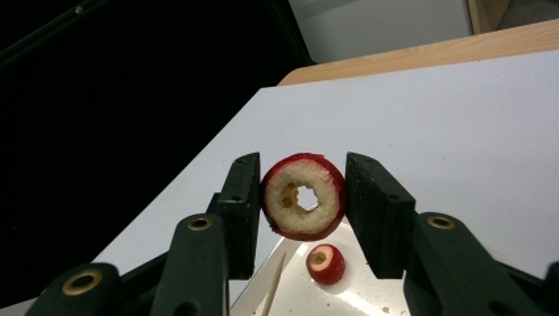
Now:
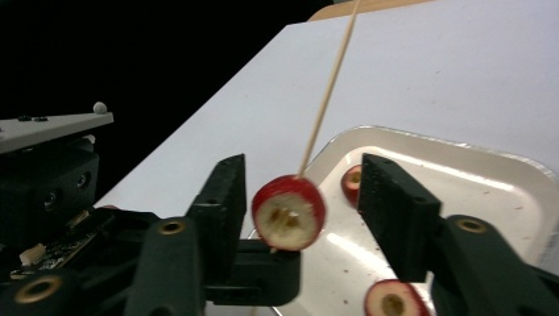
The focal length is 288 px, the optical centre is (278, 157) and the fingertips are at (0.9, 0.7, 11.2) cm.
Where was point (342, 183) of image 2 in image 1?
[306, 264]
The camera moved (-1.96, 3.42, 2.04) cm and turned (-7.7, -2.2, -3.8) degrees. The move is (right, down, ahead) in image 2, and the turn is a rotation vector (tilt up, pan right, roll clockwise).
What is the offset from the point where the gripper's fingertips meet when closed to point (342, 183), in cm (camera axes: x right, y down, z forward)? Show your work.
Match in image 1: (306, 264)
Lens distortion: small
Without the rotation = (306, 264) rotated by (7.7, 2.2, 3.8) degrees = (310, 224)
Parallax in y = 224 - 183 = 41 px
Pixels from centre = 224 - 157 = 67 px
Depth = (focal length * move down - pixels from centre * move ahead) / parallax = (288 * 3.42 - 67 * 2.04) / 41 = (984.96 - 136.68) / 41 = 848.28 / 41 = 20.7 cm
Right of the camera = (x - centre x) * depth / focal length = (342 - 278) * 20.7 / 288 = 4.6 cm
Down from the camera = (y - centre y) * depth / focal length = (183 - 157) * 20.7 / 288 = 1.9 cm
Offset = (right, down, depth) - fingertips = (4.6, 1.9, 20.7) - (0.9, 0.7, 11.2) = (3.7, 1.2, 9.5) cm
Is that point where the fingertips would close? no
